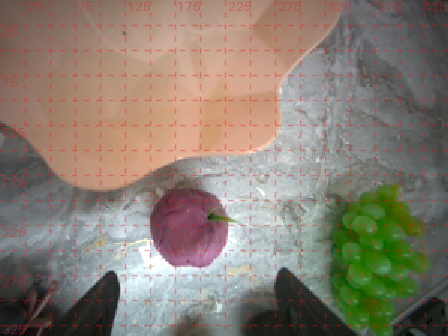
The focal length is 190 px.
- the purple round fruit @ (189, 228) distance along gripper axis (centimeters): 3.2
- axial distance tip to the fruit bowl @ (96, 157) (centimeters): 3.0
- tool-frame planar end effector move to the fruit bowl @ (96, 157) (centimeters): left 5.1, up 5.1
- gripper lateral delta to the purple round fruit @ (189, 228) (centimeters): left 0.3
